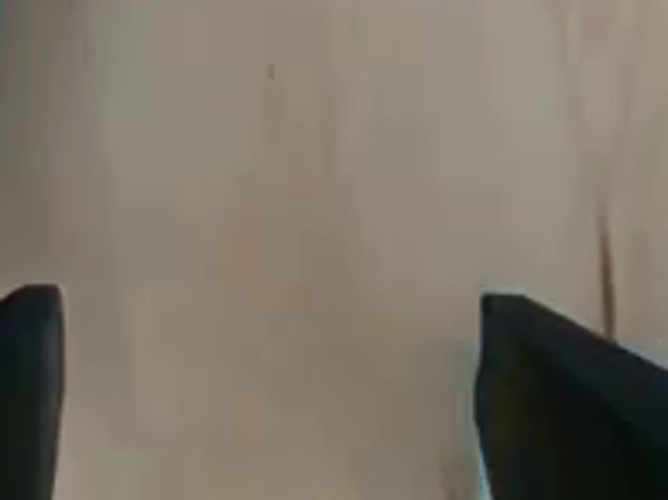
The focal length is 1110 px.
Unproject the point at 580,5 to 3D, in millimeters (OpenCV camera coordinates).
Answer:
(50, -51, 235)

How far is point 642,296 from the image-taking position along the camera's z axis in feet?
0.777

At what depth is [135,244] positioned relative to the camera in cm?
22.4

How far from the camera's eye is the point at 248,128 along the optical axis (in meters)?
0.226

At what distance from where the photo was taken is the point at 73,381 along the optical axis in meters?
0.222

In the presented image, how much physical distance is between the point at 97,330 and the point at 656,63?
0.127 metres

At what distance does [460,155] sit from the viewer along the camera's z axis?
9.13 inches

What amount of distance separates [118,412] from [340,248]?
0.056 metres

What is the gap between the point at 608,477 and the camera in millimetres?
85

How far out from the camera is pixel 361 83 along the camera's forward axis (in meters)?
0.229

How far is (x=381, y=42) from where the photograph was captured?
0.230 meters

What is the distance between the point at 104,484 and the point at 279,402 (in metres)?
0.039

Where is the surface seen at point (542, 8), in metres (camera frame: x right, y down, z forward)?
(0.042, -0.050, 0.234)

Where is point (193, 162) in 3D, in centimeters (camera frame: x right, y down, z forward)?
(-2.9, -1.8, 22.5)

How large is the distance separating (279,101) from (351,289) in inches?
1.61

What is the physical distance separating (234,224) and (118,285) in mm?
27

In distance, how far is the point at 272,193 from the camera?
8.94 inches

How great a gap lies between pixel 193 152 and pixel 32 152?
0.033m
